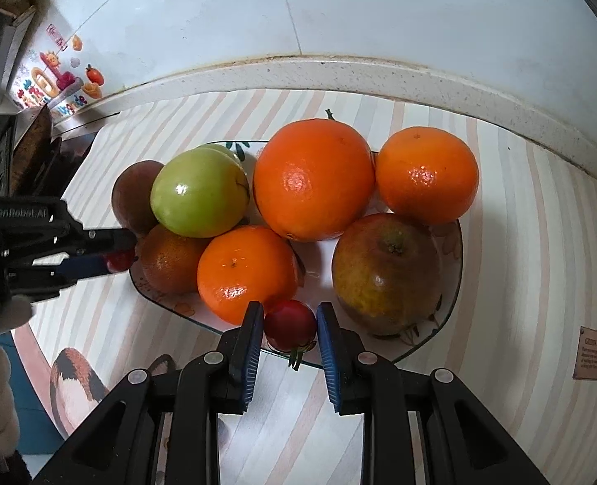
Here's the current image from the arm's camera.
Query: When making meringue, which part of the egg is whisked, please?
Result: The egg white.
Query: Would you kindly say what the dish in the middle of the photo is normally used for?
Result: It is normally used for holding or serving food.
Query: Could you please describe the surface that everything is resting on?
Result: It is a light surface with pale stripes, set against a white wall.
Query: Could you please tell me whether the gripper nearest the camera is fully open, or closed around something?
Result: It is closed around a small round red item, with one jaw on each side of it.
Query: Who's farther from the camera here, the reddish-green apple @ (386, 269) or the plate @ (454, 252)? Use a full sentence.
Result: For the reddish-green apple @ (386, 269) versus the plate @ (454, 252), the deeper object is the plate.
